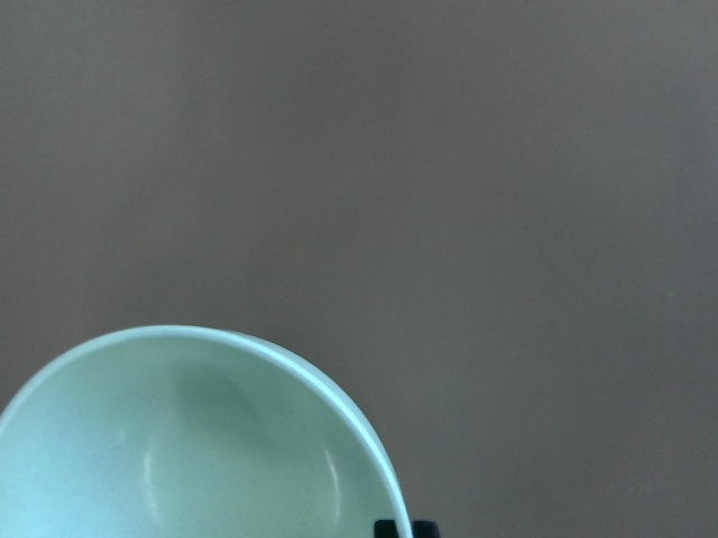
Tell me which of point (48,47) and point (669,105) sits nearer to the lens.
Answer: Point (669,105)
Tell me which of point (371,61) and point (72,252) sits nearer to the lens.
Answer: Point (371,61)
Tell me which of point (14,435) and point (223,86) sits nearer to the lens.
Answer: Point (14,435)
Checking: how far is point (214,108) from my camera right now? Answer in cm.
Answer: 24 centimetres
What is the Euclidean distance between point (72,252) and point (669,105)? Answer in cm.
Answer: 27 centimetres
